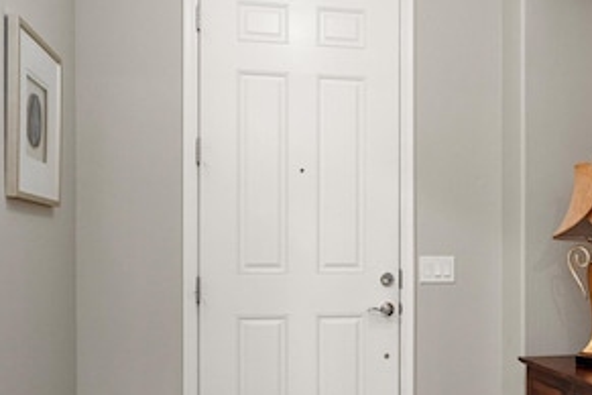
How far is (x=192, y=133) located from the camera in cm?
278

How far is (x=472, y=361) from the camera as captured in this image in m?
2.74

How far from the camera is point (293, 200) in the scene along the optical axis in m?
2.78

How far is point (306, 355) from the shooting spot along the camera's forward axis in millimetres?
2713

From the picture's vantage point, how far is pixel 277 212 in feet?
9.09

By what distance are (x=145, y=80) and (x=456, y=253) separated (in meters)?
1.53

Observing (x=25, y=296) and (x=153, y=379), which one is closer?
(x=25, y=296)

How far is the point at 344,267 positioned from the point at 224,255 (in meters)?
0.52

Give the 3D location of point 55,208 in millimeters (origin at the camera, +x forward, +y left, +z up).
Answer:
(2449, 867, -57)

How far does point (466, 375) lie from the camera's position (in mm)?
2726

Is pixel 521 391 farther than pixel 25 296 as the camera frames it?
Yes

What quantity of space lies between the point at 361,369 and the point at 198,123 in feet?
4.19

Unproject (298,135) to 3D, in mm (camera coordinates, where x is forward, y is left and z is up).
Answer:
(2816, -22, 258)

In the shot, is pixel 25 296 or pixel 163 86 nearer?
pixel 25 296

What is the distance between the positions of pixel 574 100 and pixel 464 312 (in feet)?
3.41

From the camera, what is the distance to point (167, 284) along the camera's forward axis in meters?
2.70

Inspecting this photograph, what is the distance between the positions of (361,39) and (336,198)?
2.35 ft

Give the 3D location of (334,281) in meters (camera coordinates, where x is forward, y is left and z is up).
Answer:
(2.76, -0.18, -0.38)

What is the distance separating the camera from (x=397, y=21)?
9.55 feet

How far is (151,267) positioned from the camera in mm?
2704

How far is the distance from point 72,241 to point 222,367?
31.2 inches
